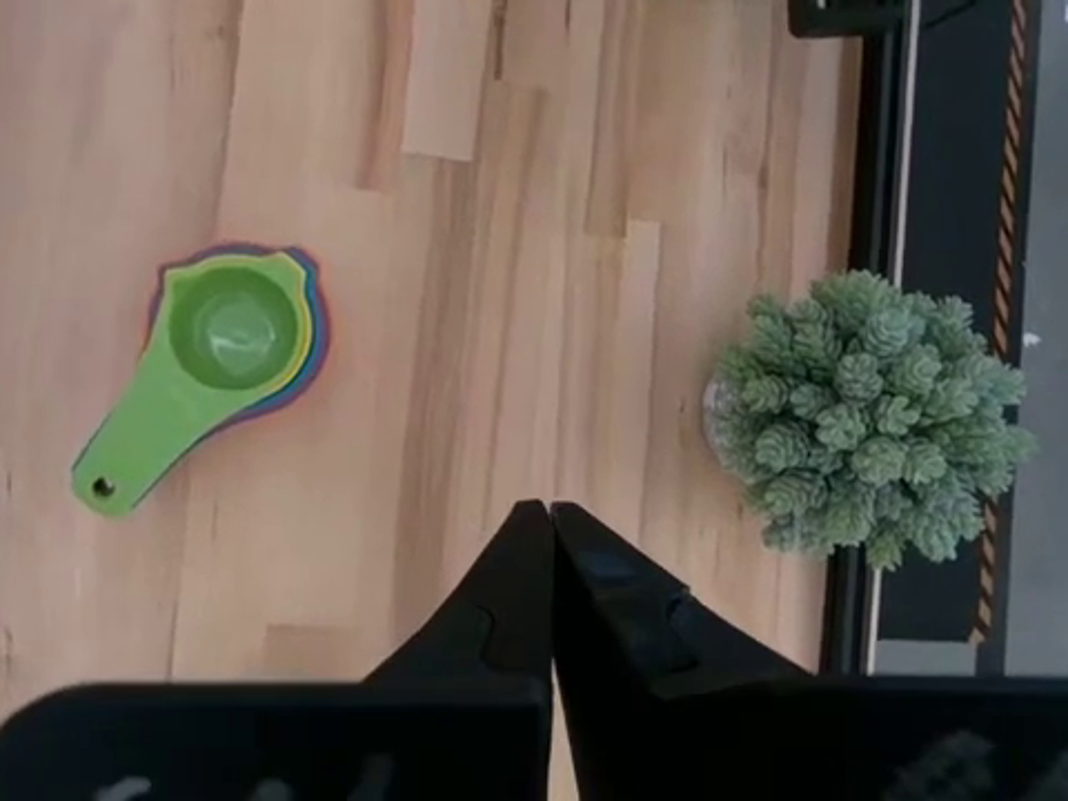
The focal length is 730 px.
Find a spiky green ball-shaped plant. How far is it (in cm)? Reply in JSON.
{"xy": [862, 432], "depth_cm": 31.9}
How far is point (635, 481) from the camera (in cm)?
43.4
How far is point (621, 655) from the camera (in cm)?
6.7
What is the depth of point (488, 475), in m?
0.416
